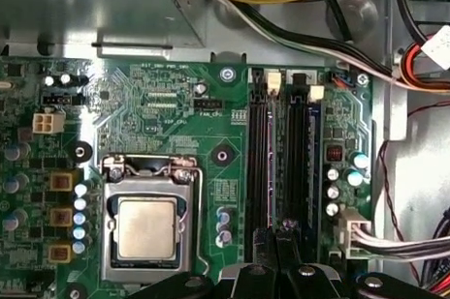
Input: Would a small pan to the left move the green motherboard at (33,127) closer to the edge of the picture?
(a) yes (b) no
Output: (b) no
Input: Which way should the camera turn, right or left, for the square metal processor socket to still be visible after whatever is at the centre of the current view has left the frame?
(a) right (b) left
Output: (b) left
